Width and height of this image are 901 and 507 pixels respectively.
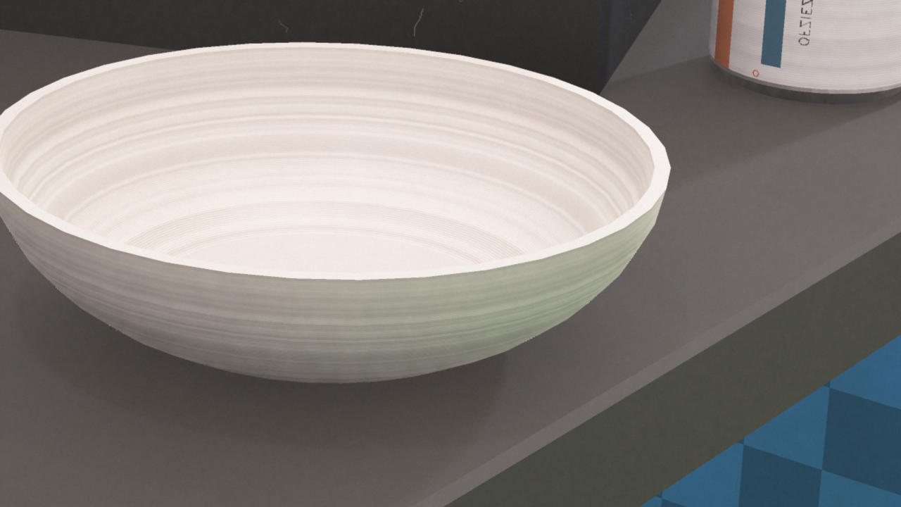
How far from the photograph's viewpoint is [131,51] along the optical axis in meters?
0.73

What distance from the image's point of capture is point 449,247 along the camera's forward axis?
1.976 feet

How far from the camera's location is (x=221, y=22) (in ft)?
2.38

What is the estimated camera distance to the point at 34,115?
58.3 cm

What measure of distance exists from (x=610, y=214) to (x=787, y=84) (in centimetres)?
14.0

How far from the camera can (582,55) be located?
704 mm

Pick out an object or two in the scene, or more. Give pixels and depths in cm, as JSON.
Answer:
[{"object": "bowl", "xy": [326, 203], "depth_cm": 61.4}]

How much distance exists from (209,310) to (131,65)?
4.28 inches

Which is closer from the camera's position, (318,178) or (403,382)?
(403,382)

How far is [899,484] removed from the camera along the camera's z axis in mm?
1519

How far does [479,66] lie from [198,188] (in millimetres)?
64

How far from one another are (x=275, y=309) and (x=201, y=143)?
0.11m

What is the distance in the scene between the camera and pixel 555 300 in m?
0.53

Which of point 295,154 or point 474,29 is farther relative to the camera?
point 474,29

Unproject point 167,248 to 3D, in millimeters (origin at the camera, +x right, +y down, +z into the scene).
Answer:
(-57, -1, 594)

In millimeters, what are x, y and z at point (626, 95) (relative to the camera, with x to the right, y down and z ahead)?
(42, -38, 711)

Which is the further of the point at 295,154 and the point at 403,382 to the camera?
the point at 295,154

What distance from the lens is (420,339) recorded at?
1.697 ft
